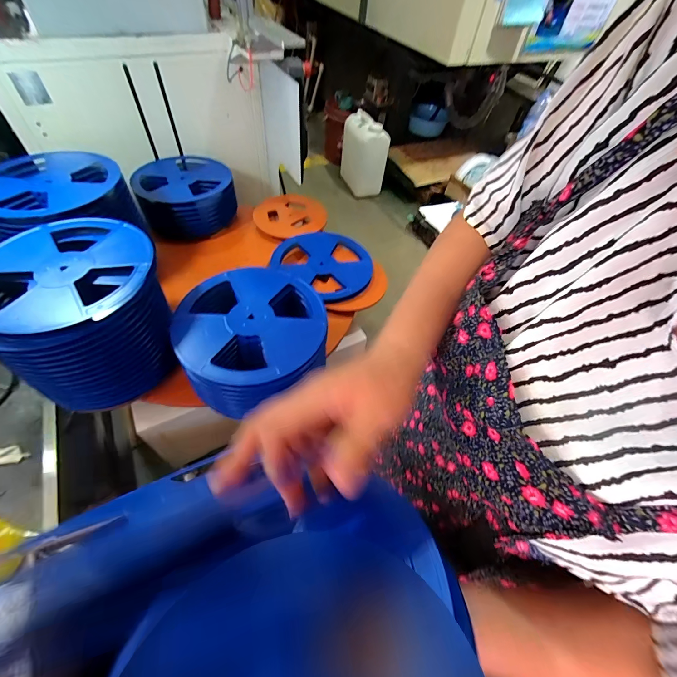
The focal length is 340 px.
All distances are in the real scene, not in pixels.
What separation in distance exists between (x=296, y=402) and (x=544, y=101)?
7.367 ft

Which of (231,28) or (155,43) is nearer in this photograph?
(155,43)

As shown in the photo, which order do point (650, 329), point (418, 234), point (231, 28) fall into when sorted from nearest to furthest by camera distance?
point (650, 329) < point (231, 28) < point (418, 234)

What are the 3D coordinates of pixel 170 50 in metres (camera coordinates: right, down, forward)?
(-0.498, -0.853, 0.993)

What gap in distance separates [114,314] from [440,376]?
60.4 centimetres

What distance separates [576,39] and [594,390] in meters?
2.284

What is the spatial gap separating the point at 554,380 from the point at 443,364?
0.311 feet

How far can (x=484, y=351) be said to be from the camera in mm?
251

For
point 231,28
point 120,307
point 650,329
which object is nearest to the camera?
point 650,329

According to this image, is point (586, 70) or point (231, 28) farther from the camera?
point (231, 28)

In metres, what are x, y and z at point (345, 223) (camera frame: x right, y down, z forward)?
(0.040, -0.661, 1.918)

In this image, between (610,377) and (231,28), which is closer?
(610,377)

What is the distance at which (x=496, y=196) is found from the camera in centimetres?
29.9

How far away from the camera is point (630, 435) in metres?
0.181

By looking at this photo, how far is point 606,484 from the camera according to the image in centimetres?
17.6

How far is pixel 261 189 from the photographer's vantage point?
144.2cm

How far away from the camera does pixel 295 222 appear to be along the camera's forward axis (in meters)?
1.188

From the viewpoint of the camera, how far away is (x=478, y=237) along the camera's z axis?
31.7 cm

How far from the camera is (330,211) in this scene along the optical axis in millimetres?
1948

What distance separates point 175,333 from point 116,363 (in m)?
0.134

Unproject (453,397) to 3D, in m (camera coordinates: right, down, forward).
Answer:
(0.094, 0.048, 0.273)

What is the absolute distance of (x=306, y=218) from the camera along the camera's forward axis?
47.22 inches

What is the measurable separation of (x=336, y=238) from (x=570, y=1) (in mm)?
1580
